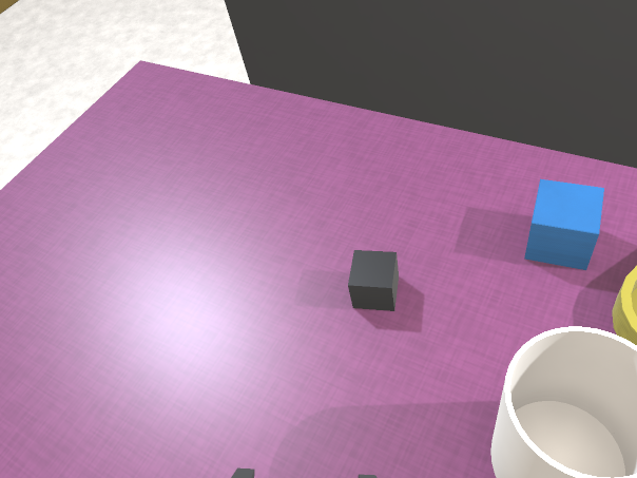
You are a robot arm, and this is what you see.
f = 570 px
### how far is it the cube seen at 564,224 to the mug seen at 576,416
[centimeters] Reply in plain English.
The 3D distance between the cube seen at 564,224 and the mug seen at 576,416 comes to 14.3 cm.

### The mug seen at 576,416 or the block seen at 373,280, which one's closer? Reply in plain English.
In the depth comparison of the block seen at 373,280 and the mug seen at 576,416, the closer one is the mug.

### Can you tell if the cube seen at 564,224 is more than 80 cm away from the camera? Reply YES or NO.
NO

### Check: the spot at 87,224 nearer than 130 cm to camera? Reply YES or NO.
YES

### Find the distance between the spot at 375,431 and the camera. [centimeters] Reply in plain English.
The estimated depth of the spot at 375,431 from the camera is 41.3 cm.

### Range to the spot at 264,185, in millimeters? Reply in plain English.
From the lens, the spot at 264,185 is about 590 mm away.

